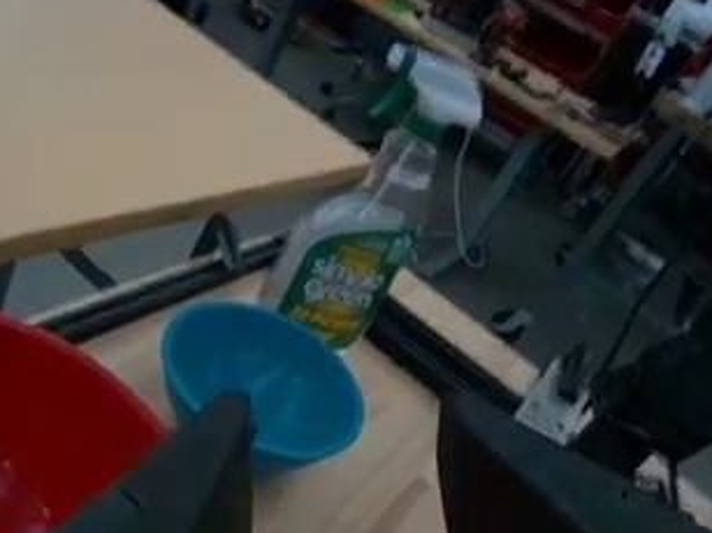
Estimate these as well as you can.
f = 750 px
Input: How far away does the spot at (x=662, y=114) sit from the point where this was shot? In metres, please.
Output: Around 3.252 metres.
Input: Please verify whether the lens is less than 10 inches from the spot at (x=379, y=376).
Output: Nope.
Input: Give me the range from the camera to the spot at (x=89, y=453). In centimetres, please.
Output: Around 38.9 centimetres.
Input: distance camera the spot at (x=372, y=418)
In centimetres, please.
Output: Around 68.4 centimetres.
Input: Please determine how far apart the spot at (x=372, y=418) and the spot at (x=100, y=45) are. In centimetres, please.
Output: Around 67.2 centimetres.
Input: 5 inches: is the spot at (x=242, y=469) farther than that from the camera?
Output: Nope.
